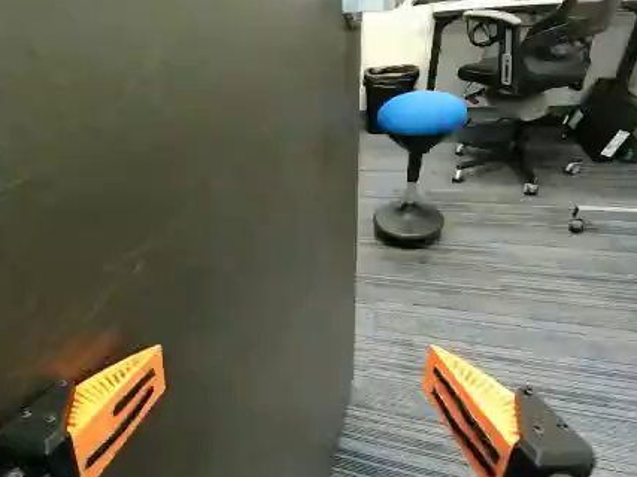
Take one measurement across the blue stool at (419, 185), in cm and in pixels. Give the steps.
Actual span ≈ 60.2 cm
Opposite edges: (417, 244), (424, 91)
Span in the image = sqrt((424 - 417)^2 + (244 - 91)^2) = 153 px
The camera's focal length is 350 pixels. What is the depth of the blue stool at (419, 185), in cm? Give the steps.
Distance from the camera = focal length * actual span / span in the image = 350 * 60.2 / 153 = 137.7 cm
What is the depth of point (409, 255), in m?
1.57
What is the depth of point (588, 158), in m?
2.04
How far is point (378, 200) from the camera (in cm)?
195.4
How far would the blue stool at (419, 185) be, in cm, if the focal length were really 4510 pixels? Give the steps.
Distance from the camera = focal length * actual span / span in the image = 4510 * 60.2 / 153 = 1774.5 cm
